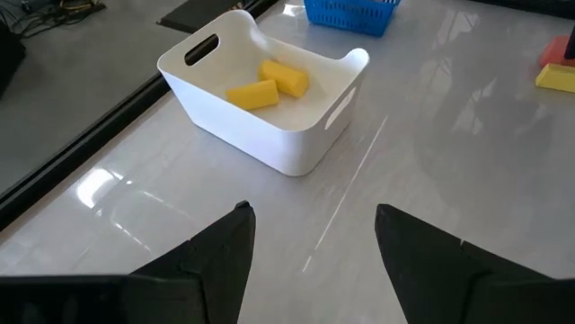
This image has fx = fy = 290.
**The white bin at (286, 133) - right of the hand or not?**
No

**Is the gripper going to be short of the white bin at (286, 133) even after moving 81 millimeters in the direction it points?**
Yes

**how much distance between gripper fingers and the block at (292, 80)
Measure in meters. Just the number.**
0.276

